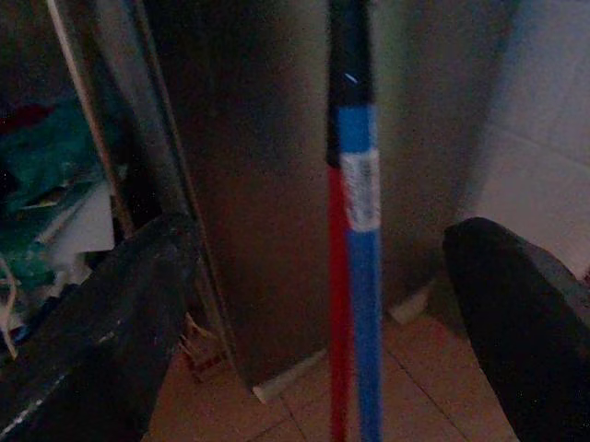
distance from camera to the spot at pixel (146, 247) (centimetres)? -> 7.8
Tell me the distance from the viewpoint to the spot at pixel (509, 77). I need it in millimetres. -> 715
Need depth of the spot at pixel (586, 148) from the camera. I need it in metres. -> 0.643
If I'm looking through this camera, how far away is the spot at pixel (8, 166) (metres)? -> 0.634
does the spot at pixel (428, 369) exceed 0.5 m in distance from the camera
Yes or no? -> yes
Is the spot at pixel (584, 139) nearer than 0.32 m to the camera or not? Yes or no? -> no
